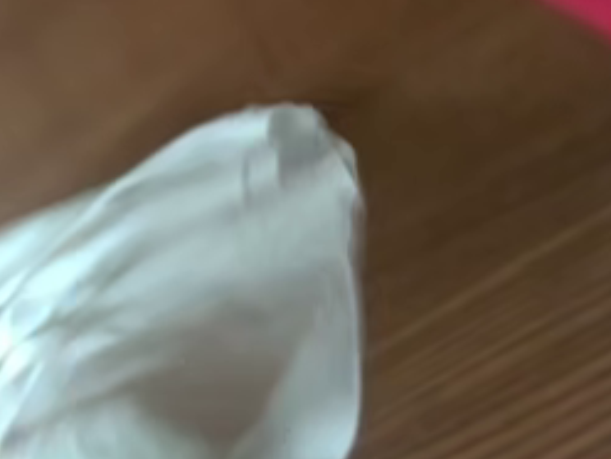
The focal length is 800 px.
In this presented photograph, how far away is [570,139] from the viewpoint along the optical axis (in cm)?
34.6

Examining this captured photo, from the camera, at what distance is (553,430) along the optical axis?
13.71 inches

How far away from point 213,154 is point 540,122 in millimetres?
146

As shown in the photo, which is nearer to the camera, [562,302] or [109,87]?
[562,302]

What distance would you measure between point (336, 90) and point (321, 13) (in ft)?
0.118

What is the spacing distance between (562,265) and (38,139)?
25.7cm

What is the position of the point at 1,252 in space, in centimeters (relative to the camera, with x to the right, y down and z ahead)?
(-15.8, 1.2, 40.1)

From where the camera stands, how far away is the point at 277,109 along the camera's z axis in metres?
0.371

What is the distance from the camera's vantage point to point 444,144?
1.170 ft

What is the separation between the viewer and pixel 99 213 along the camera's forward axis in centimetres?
38.8

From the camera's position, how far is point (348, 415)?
1.194ft

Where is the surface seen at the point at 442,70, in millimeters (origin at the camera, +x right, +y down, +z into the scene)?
(59, -69, 357)

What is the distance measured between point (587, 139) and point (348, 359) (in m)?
0.138

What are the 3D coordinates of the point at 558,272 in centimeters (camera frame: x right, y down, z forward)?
(10.5, 1.8, 34.7)

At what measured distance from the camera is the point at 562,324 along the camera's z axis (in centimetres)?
34.7

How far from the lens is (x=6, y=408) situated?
39.1 centimetres

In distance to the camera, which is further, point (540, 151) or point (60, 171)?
point (60, 171)

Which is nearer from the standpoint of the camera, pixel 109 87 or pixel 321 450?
pixel 321 450

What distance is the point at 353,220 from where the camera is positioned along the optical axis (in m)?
0.365

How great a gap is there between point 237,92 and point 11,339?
0.168 meters
